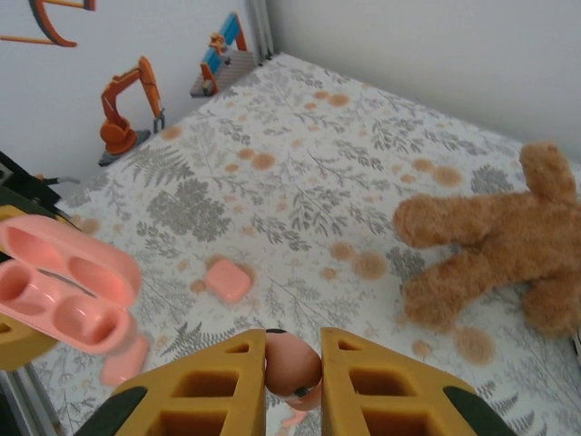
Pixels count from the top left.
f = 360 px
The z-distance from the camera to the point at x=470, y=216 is 38.4cm.
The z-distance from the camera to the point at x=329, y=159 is 59.3cm.
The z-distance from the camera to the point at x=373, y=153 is 58.7cm.
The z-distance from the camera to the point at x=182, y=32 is 71.7cm.
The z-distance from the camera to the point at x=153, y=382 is 6.6cm.
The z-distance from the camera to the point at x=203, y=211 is 56.3cm.
